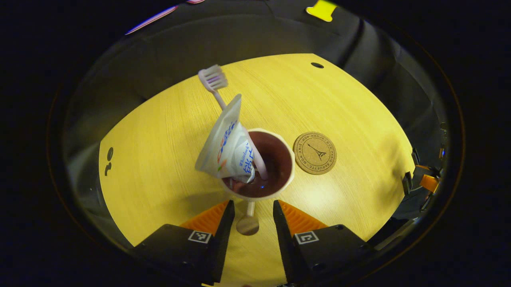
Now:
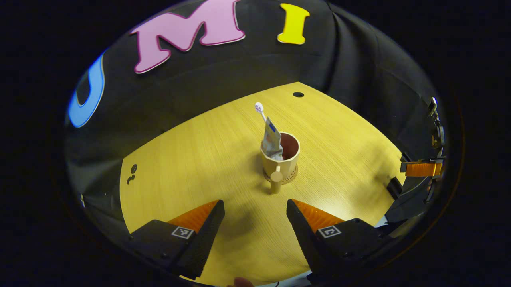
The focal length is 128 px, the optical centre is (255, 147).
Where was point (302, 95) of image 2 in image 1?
[322, 66]
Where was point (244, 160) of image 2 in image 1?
hidden
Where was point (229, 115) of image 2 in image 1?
[236, 77]
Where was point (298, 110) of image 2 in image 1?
[322, 83]
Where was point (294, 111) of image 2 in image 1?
[319, 83]
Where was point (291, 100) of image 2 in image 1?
[311, 69]
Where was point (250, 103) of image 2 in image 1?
[263, 66]
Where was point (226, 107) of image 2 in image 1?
[231, 69]
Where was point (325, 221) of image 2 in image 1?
on the gripper
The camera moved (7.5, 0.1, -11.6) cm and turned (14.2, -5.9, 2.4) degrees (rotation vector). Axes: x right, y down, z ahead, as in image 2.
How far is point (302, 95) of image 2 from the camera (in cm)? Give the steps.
In image 1: (322, 66)
Lens distortion: too large to triangulate
Depth ≈ 54.0 cm
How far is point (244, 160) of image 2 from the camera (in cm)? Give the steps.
In image 1: hidden, so can't triangulate
Depth ≈ 34.7 cm
